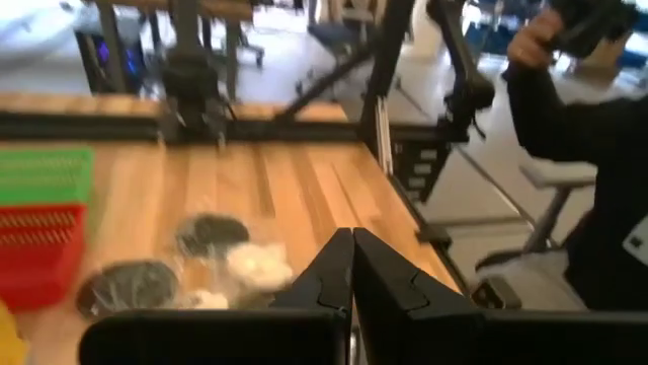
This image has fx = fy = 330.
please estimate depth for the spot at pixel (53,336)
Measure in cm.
32.0 cm.
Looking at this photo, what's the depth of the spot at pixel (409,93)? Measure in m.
3.232 m.
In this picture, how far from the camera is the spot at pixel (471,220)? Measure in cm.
187.3 cm.
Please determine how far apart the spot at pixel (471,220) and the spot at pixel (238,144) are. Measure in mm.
1610 mm.
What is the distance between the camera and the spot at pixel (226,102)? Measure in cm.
65.7 cm.
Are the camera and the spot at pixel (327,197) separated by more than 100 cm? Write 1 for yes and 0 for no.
0
